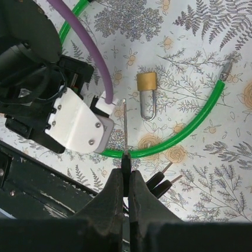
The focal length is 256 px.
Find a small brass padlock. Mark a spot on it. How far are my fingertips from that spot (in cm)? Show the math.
Where the fingertips would meet: at (127, 175), depth: about 14.9 cm
Small brass padlock: at (146, 82), depth: about 38.9 cm
Ahead = object depth - fingertip depth = 38.9 - 14.9 = 24.0 cm
Right of the fingertips: about 2.8 cm
Down from the fingertips: about -11.2 cm
Distance = sqrt(ahead^2 + right^2 + down^2) = sqrt(24.0^2 + 2.8^2 + (-11.2)^2) = 26.6 cm
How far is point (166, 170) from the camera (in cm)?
39.5
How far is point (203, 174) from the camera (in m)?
0.37
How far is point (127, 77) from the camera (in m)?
0.41
